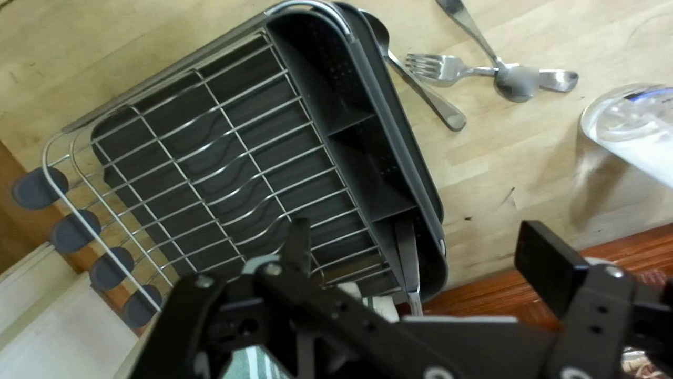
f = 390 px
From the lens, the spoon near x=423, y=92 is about 454 mm away.
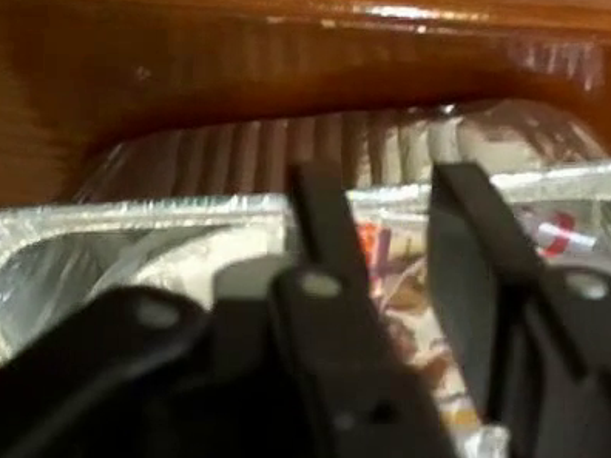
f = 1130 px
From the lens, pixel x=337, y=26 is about 380 mm away.
